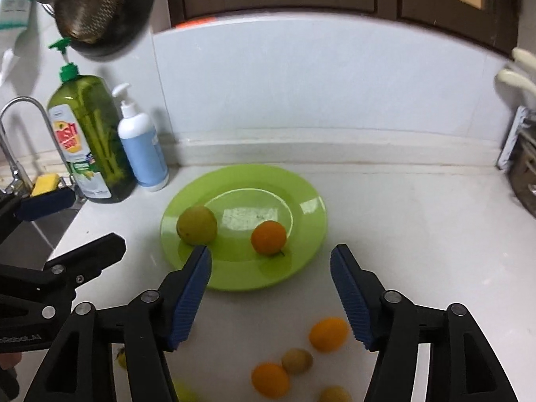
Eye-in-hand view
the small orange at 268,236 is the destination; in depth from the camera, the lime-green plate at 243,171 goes closer
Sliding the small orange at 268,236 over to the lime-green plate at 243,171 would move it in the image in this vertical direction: up.
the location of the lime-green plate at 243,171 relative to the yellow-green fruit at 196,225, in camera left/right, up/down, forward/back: 4.3 cm right, 6.7 cm up and 12.0 cm forward
